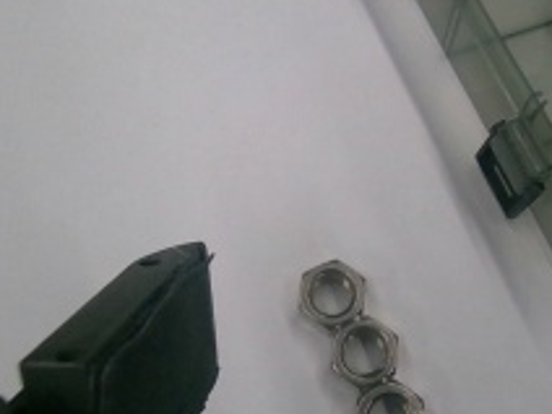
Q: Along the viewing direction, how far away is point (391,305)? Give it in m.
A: 0.184 m
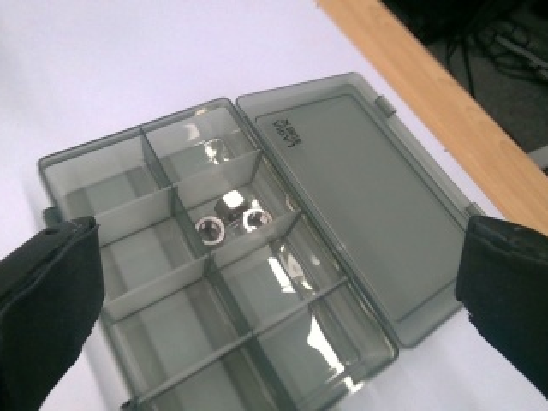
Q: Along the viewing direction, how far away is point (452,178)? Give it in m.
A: 0.316 m
